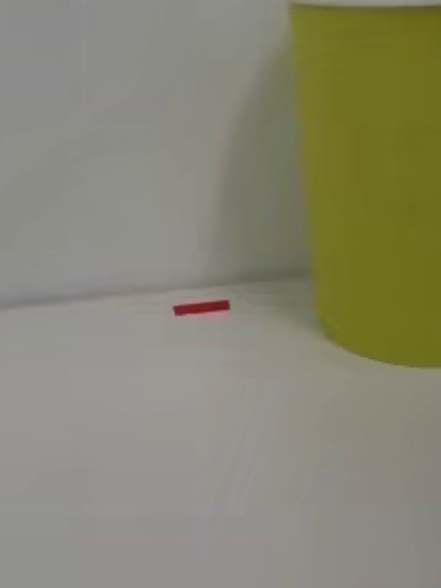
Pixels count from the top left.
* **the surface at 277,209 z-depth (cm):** 66.1
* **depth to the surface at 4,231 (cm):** 63.3
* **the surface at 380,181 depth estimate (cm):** 47.5
